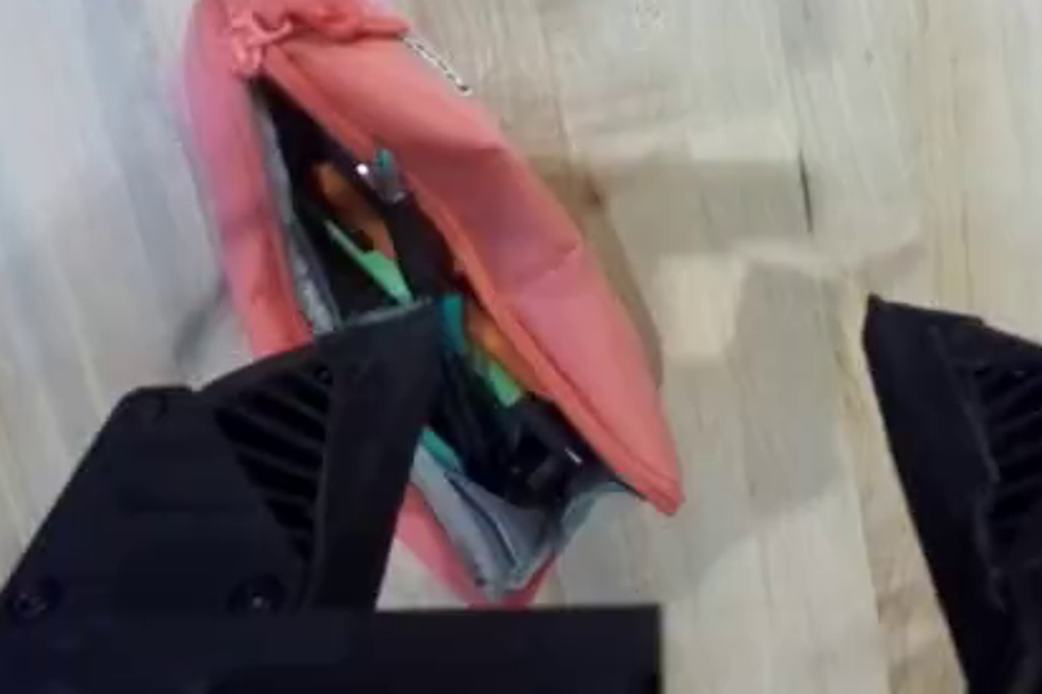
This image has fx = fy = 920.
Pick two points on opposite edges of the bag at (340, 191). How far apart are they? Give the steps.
Real size ≈ 21.1 cm
Edge pixels: (197, 6), (585, 510)
Size in the image = √((585 − 197)² + (510 − 6)²) = 636 px
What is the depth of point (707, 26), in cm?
35.7
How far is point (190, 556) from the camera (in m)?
0.14
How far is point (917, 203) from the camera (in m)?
0.38
